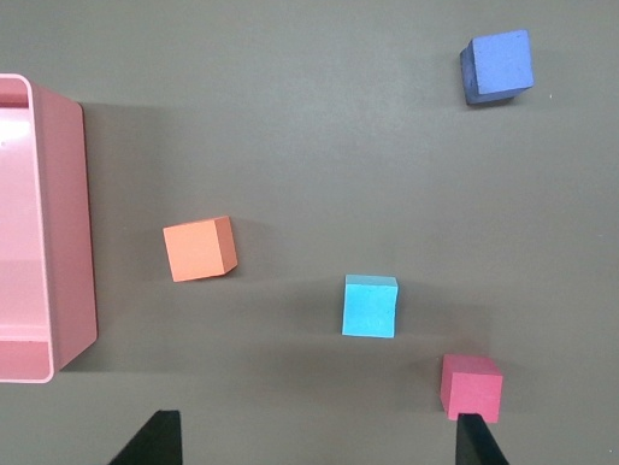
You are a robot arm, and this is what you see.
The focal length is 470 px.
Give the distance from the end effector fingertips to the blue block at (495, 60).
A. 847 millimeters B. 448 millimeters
B
